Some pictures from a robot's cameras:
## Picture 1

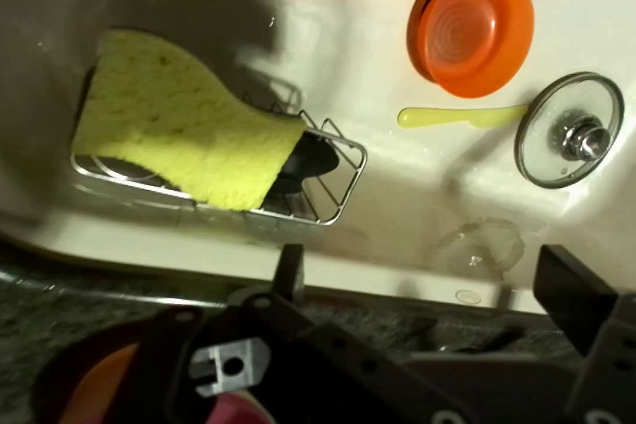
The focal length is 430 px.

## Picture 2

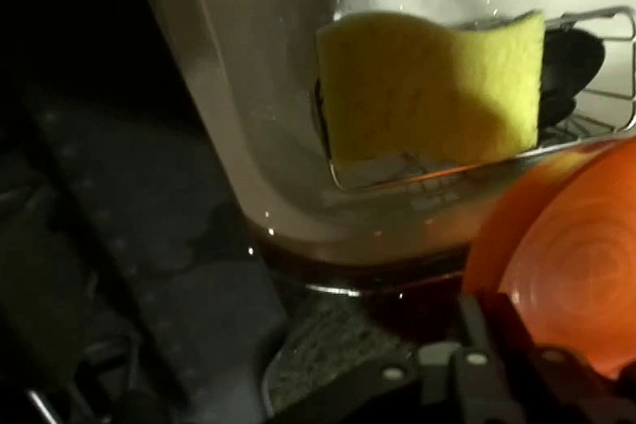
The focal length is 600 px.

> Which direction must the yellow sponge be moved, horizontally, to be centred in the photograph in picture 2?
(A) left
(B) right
(A)
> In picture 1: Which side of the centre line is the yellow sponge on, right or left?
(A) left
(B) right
(A)
